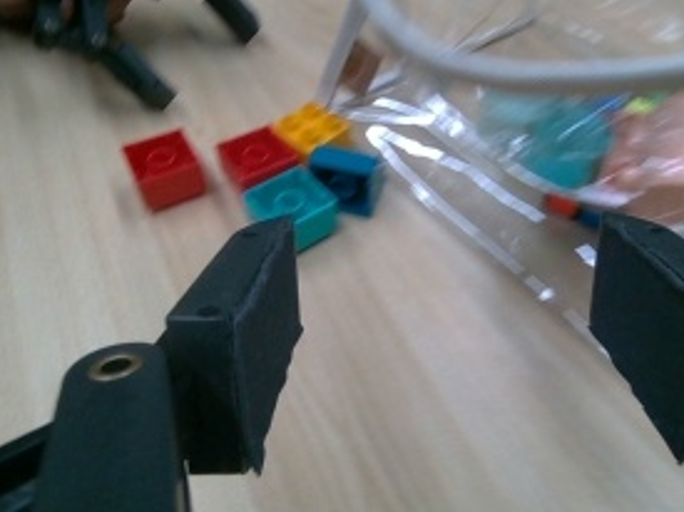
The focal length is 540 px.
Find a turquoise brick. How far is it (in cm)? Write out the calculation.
Location: (292, 195)
Endpoints: (268, 182), (323, 237)
Size in pixels = √((323 − 268)² + (237 − 182)²) = 78 px
Physical size ≈ 3.7 cm
Distance = focal length × physical size ÷ size in pixels = 540 × 3.7 ÷ 78 = 25.6 cm
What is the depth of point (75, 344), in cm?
21.9
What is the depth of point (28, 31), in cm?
37.9
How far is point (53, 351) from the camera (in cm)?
21.7
